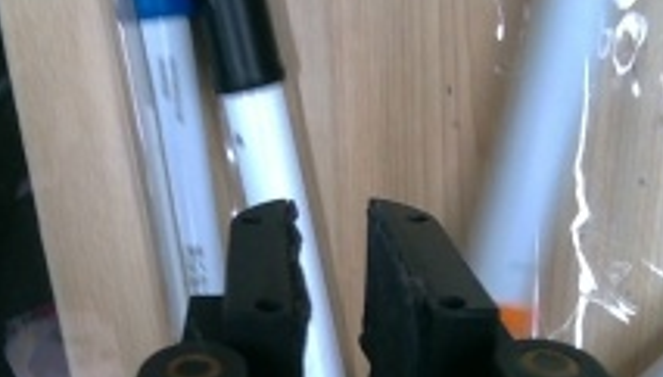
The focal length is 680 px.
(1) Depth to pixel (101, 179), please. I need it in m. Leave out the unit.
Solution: 0.175
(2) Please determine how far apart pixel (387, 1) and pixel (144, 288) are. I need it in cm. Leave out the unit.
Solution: 9.9
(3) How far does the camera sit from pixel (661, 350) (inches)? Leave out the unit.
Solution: 7.1
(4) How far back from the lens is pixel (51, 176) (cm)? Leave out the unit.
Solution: 17.6
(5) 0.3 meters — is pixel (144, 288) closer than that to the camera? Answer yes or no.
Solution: yes
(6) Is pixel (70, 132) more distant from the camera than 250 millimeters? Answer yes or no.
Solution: no
